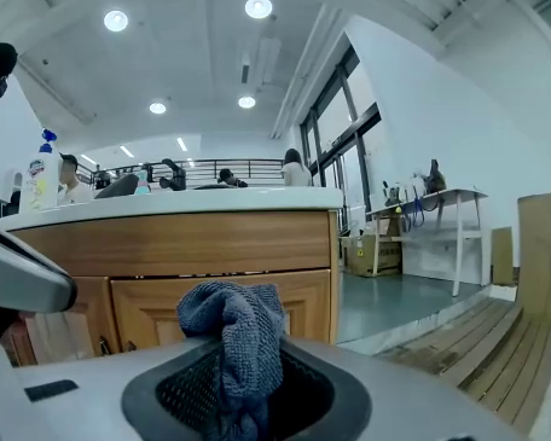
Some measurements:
relative depth the point at (93, 255) wrt the point at (214, 383): 9.0 cm
depth reading for the point at (315, 105): 499.5 cm
distance between the point at (315, 105) and the point at (295, 219): 596.6 cm
est. distance the point at (214, 383) to the point at (371, 155): 382.2 cm
viewer distance to the point at (215, 245): 19.3 cm
camera depth of the point at (224, 152): 590.4 cm
estimated 3D distance, the point at (215, 245) to the point at (93, 255): 15.7 cm
depth of the point at (295, 219): 21.9 cm
